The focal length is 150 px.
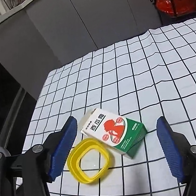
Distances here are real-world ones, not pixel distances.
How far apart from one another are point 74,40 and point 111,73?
847mm

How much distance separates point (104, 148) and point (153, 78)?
16.5cm

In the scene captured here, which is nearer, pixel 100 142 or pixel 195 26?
pixel 100 142

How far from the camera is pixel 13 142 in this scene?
617mm

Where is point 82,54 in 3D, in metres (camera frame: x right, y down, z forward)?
(-0.135, -0.357, 1.172)

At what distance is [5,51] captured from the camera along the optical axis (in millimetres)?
689

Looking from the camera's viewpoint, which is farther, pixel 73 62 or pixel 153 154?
pixel 73 62

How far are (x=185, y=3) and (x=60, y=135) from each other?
75.2cm

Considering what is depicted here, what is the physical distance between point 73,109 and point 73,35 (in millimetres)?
872

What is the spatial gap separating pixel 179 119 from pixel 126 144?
9.2 centimetres

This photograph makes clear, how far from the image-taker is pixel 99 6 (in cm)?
86.8

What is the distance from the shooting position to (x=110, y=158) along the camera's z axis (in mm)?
216

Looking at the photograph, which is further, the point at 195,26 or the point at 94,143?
the point at 195,26

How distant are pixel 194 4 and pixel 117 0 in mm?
518

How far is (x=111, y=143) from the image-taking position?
0.681 ft

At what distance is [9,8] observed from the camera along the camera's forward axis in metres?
1.054

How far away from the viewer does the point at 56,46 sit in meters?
1.121

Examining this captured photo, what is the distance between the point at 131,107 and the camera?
26.3cm

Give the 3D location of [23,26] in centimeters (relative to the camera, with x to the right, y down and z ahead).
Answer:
(-54.2, -48.2, 85.6)

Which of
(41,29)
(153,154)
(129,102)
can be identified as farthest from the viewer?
(41,29)

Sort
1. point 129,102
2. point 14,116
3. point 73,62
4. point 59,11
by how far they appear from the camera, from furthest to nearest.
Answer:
point 59,11 → point 14,116 → point 73,62 → point 129,102

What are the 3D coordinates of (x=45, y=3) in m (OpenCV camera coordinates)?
(-0.399, -0.654, 0.847)

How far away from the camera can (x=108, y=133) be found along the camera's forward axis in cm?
22.2
